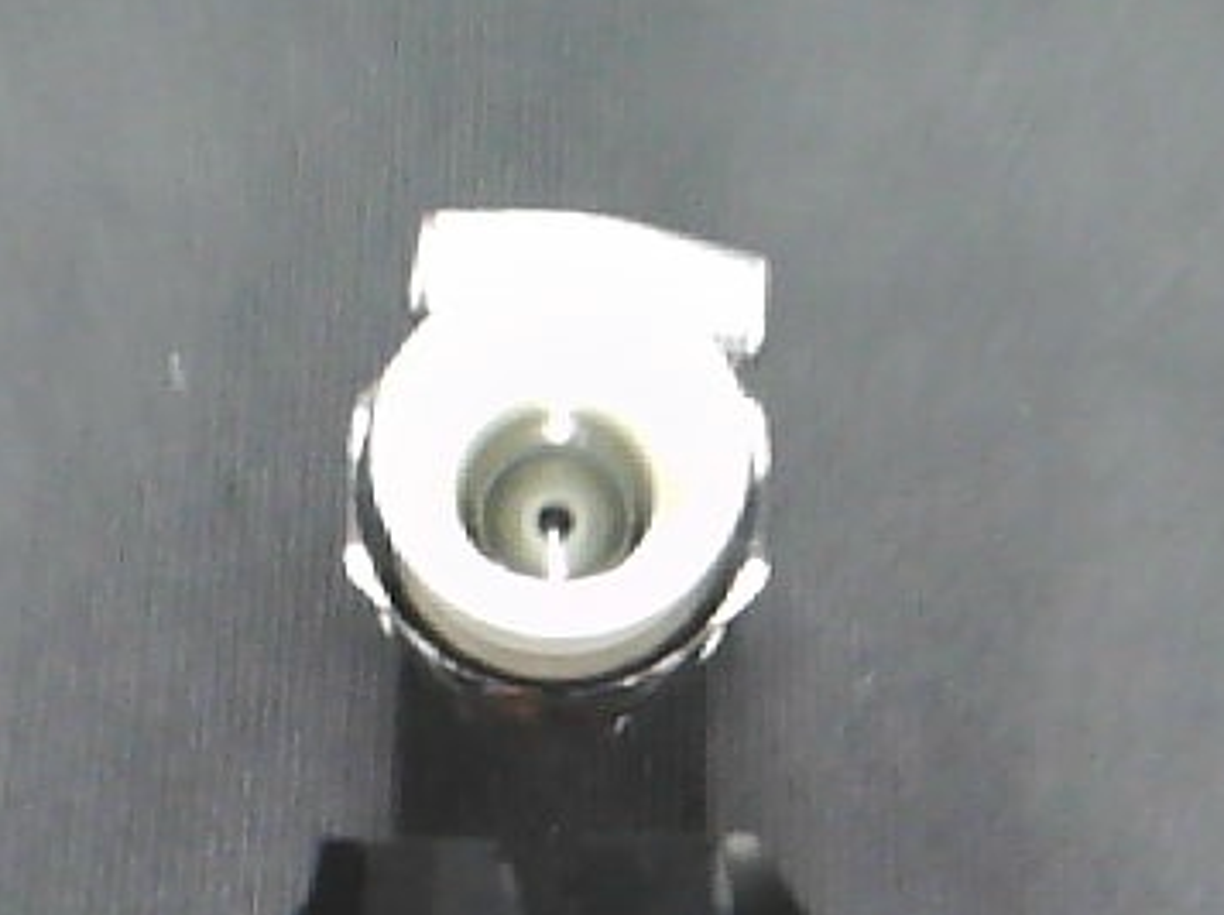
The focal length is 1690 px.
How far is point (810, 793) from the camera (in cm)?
27.4
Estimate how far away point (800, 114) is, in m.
0.302
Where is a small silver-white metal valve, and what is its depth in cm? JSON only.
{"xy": [560, 440], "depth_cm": 20.1}
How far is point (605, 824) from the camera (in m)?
0.271
